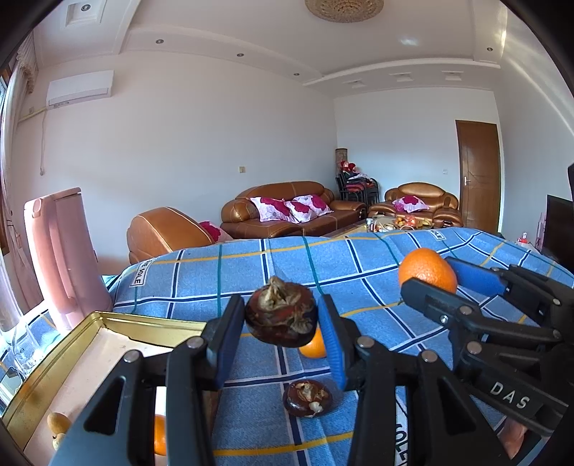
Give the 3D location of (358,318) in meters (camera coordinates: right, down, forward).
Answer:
(0.101, 0.095, 0.261)

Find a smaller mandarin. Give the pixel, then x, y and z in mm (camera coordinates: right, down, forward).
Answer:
(315, 347), at (34, 102, 201)

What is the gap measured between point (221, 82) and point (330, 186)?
285.7cm

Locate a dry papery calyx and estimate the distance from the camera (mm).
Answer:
[282, 314], 110 mm

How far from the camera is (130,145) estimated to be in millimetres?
1721

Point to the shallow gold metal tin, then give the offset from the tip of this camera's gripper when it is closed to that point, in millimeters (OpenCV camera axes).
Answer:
(107, 324), offset (-234, 73, 82)

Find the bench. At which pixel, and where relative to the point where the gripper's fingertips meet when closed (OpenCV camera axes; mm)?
(358, 265), offset (132, 0, 223)

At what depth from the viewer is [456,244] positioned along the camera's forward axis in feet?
1.23

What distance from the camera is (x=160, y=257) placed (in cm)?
37.0

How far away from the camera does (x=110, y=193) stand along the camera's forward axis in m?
1.69

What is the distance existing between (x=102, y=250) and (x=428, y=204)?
172.46 inches

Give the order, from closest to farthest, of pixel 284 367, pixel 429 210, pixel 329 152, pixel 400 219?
1. pixel 284 367
2. pixel 400 219
3. pixel 429 210
4. pixel 329 152

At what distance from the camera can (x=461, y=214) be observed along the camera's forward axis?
2.97 m

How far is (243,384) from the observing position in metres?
0.18

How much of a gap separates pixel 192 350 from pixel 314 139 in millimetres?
4223

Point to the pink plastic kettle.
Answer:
(60, 251)

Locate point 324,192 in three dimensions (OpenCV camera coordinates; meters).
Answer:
(0.742, -0.882, 3.566)

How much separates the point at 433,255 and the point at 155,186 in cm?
250.1

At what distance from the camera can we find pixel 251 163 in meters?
2.90

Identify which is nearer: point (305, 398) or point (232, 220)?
point (305, 398)

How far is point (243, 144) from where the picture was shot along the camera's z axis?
274.2cm

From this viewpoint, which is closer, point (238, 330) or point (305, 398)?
point (238, 330)
